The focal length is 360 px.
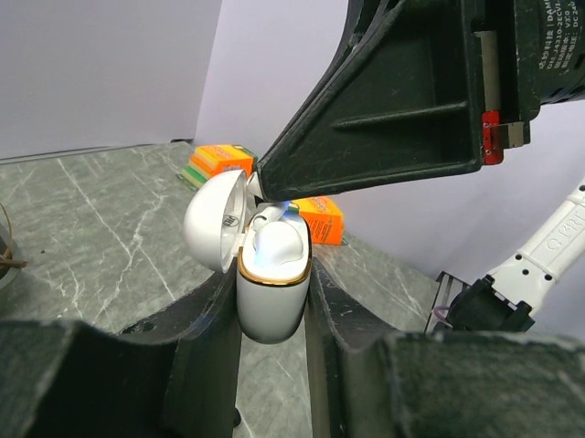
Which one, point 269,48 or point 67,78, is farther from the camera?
point 269,48

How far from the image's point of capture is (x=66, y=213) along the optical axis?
0.54m

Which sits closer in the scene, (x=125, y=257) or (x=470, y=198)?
(x=125, y=257)

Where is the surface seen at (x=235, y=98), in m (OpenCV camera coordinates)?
(-0.138, -0.304, 0.879)

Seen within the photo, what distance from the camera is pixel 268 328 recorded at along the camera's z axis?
105mm

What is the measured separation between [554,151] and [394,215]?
30.1 cm

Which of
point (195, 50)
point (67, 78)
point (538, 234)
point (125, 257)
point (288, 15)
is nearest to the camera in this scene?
point (538, 234)

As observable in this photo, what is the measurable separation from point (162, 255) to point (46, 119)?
381 millimetres

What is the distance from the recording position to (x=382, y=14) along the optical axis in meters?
0.13

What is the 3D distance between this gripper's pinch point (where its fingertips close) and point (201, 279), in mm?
385

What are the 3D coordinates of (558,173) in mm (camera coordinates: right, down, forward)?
(458, -82, 608)

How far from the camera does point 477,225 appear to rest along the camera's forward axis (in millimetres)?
695

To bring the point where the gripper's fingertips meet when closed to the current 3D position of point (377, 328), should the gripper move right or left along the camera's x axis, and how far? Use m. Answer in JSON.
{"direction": "right", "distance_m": 0.024}

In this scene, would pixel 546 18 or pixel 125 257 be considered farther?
pixel 125 257

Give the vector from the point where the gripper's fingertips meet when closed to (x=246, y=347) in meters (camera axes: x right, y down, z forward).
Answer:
(-0.048, 0.135, 0.282)

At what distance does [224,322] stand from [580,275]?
2.508 ft

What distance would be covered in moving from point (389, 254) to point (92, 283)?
1.934 feet

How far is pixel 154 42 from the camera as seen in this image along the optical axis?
742 mm

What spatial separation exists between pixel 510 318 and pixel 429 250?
0.36 metres

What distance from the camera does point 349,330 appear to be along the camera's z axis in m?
0.07

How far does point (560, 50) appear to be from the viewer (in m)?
0.14

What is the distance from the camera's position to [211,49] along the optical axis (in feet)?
2.85

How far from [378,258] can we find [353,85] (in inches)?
24.71

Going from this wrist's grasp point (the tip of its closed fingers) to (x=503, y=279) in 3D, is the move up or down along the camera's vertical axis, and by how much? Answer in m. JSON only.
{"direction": "down", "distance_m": 0.051}

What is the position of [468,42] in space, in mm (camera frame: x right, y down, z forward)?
(59, -60, 119)

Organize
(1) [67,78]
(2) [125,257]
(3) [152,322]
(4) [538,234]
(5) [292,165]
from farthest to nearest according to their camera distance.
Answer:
(1) [67,78] → (2) [125,257] → (4) [538,234] → (5) [292,165] → (3) [152,322]

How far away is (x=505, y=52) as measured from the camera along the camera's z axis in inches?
4.91
